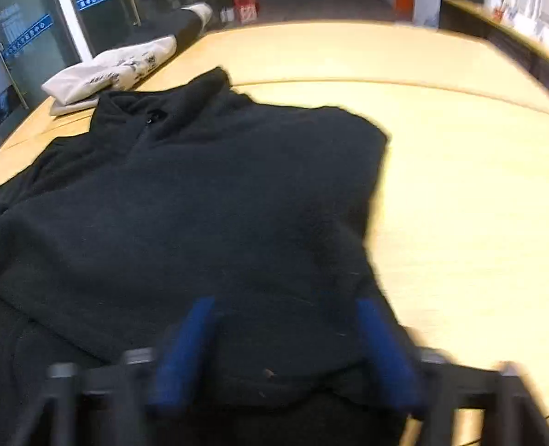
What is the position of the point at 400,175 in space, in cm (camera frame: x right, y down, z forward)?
(9.1, -3.4, 18.9)

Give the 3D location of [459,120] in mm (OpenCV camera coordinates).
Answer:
(196, -111, 242)

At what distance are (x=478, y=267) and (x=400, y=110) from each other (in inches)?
7.50

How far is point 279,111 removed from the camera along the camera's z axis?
0.824 ft

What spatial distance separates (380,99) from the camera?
0.917 ft

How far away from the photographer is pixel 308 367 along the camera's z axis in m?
0.109

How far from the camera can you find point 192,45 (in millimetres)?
539

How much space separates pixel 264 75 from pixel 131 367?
377 millimetres

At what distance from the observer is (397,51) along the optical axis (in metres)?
0.382

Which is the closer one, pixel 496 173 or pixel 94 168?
pixel 496 173

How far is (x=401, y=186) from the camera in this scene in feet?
0.596

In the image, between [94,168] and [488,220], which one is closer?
[488,220]

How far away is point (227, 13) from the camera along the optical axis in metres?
3.770

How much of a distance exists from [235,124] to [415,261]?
18.6 cm

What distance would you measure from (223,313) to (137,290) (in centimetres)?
6.0

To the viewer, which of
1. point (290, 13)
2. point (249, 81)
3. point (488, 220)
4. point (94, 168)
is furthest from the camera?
point (290, 13)

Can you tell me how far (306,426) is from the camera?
0.322ft

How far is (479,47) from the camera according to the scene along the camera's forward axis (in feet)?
1.371

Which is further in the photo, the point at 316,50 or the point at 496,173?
the point at 316,50

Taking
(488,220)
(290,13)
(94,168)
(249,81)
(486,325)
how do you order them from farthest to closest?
(290,13) → (249,81) → (94,168) → (488,220) → (486,325)

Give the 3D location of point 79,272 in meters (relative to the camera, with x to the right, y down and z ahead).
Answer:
(-0.135, 0.033, 0.160)

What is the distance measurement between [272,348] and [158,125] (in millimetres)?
237

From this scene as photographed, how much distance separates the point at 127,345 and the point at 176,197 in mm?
107
